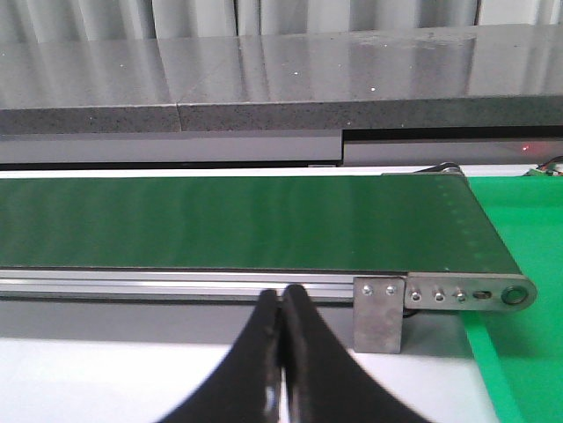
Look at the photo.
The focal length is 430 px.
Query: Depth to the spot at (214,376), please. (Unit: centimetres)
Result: The depth is 7.4 centimetres.
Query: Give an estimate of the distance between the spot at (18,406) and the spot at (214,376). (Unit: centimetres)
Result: I'd say 30.3 centimetres.
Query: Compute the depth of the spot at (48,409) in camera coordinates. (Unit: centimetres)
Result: I'd estimate 29.6 centimetres.
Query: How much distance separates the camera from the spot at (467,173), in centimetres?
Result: The spot at (467,173) sits about 56.9 centimetres away.
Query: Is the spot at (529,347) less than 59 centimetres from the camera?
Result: Yes.
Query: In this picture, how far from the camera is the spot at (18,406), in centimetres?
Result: Roughly 30.0 centimetres.
